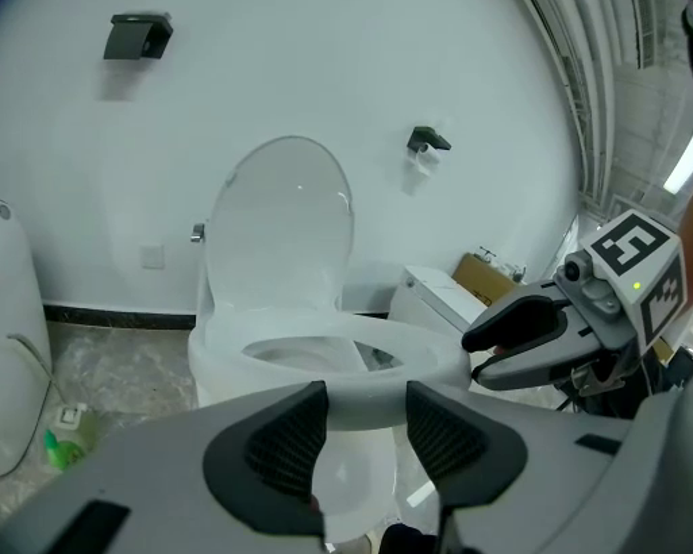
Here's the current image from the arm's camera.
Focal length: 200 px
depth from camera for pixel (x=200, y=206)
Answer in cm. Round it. about 60 centimeters
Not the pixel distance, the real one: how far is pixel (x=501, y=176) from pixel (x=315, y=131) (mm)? about 1297 millimeters
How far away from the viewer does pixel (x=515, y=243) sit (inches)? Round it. about 66 inches
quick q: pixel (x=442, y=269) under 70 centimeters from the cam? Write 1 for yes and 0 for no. 0
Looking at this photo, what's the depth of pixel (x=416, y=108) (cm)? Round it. about 70 centimeters
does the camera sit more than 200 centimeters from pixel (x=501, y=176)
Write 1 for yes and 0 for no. 0
